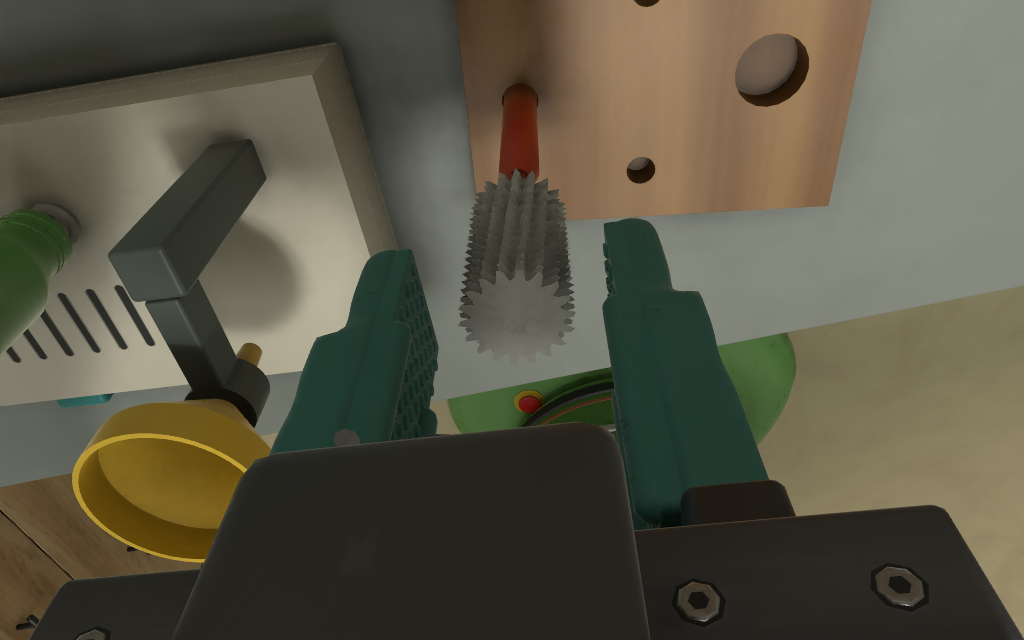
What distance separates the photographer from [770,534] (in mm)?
70

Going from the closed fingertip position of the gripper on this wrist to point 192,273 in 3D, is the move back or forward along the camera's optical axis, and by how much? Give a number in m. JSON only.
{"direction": "forward", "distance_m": 0.037}

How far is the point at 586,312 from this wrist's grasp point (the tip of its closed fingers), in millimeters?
181

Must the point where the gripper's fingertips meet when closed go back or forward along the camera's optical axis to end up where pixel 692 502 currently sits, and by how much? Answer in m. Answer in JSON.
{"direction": "back", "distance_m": 0.073}

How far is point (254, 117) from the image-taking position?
0.238m

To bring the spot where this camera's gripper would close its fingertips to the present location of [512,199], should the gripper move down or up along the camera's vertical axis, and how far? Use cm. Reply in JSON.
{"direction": "up", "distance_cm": 2.2}

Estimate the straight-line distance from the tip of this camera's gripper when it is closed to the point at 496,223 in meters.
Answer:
0.016

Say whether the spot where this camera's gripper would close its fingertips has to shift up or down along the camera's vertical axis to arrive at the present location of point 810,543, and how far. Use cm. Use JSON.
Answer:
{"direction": "down", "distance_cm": 2.9}

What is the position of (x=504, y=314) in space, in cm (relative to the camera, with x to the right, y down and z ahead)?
(-0.2, -0.1, 14.6)

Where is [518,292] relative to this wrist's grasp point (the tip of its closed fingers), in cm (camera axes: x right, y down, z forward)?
(0.0, 0.1, -1.5)

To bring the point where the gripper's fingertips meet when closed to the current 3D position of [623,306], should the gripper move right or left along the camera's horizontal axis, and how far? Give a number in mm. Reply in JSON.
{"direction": "right", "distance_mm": 18}

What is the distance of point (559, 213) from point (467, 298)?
4.4 centimetres

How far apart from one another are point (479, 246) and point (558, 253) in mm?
18

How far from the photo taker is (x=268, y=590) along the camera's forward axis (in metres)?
0.047

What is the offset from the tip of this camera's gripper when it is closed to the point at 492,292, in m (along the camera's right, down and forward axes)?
(-0.005, 0.001, -0.014)

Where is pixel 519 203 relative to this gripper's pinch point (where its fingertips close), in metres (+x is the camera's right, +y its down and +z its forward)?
(0.001, -0.021, 0.014)

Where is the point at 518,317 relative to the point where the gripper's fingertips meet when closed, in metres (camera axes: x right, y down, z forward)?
(0.000, 0.007, -0.012)

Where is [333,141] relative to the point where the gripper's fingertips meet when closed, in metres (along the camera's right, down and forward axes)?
(-0.062, -0.054, 0.085)

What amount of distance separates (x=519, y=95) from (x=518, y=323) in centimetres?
12.7

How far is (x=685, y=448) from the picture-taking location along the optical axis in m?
0.093
